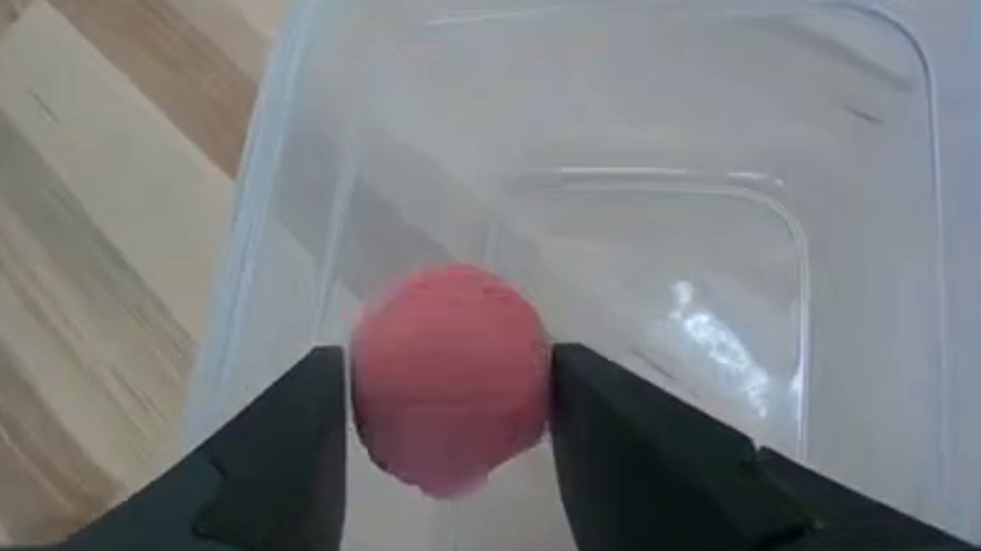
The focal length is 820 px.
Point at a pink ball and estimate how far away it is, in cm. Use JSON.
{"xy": [449, 339], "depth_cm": 10.1}
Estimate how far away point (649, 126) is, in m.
0.218
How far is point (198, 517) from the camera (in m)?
0.062
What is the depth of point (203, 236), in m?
0.264
